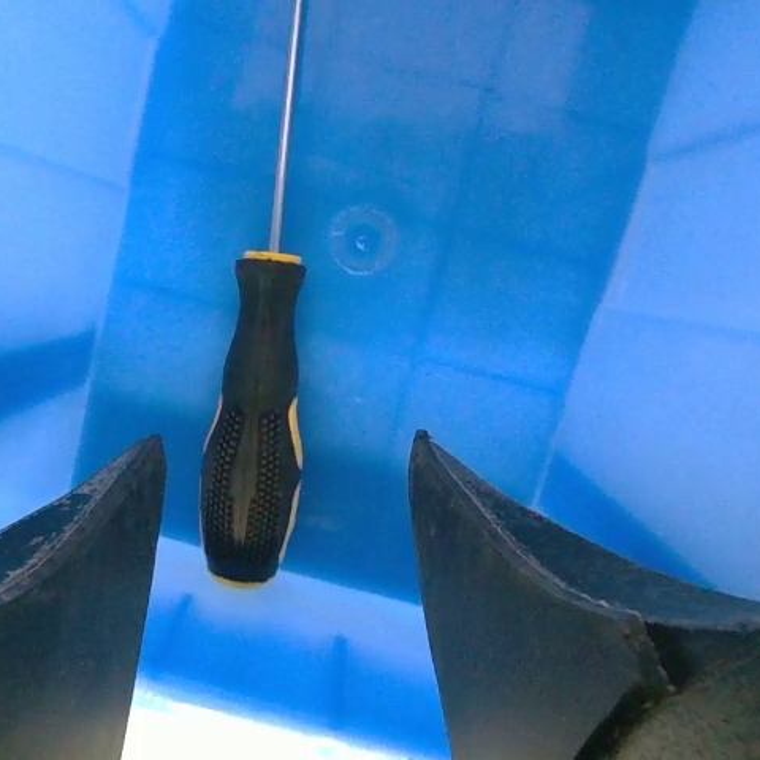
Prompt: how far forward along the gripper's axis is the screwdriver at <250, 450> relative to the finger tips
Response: Roughly 1.3 centimetres

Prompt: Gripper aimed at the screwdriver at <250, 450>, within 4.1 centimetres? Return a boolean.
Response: True

